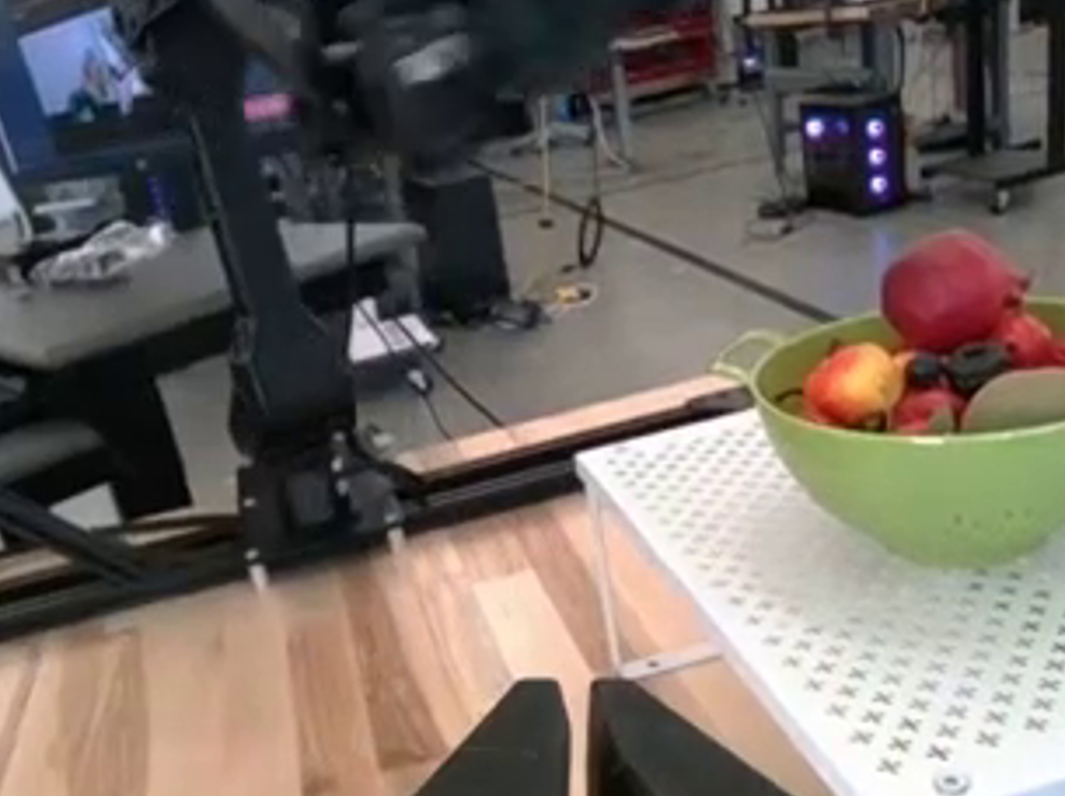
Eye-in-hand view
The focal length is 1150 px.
If you faced the camera, which of your ears, left or right, would be farther from the fruit at (951, 288)?
A. left
B. right
B.
Suppose another picture is butted against this photo's left edge. Is the green bowl at (961, 497) nearer that shared border than the opposite edge?
A. no
B. yes
A.
